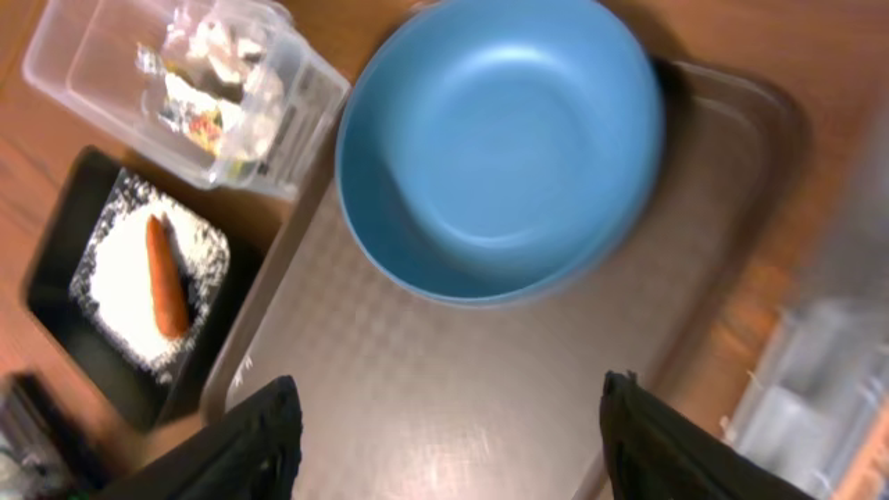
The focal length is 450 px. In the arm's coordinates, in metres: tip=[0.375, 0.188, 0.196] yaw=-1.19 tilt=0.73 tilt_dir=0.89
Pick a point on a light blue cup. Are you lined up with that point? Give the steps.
Light blue cup: at (497, 140)
Where the gripper would land if lowered vertically: (574, 363)
Error right in the image ≈ -0.044 m
Error up in the image ≈ 0.151 m
Image right, in the arm's axes = (cos(yaw), sin(yaw)) = (cos(-1.19), sin(-1.19)) = (0.372, -0.928)
Image up, in the arm's axes = (-sin(yaw), cos(yaw)) = (0.928, 0.372)
Move = error right × image right + error up × image up = -0.044 × (0.372, -0.928) + 0.151 × (0.928, 0.372) = (0.124, 0.097) m
Target = tip + move = (0.375, 0.188) + (0.124, 0.097) = (0.499, 0.285) m
Length of the move = √(0.124² + 0.097²) = 0.157 m
Lined up (within 0.02 m)? 0.157 ≥ 0.02, so no
